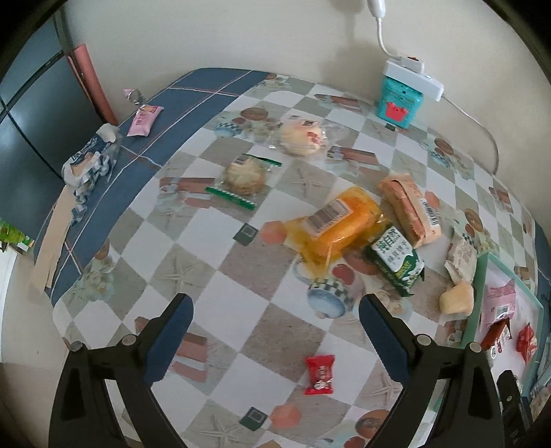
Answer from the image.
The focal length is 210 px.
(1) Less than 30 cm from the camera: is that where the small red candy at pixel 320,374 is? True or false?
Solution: True
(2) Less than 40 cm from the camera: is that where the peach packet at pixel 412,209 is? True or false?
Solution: True
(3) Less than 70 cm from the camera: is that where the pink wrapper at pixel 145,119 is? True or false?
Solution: True
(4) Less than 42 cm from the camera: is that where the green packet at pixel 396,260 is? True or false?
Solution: True
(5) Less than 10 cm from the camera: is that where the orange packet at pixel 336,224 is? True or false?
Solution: False
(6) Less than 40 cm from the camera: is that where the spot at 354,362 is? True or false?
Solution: True
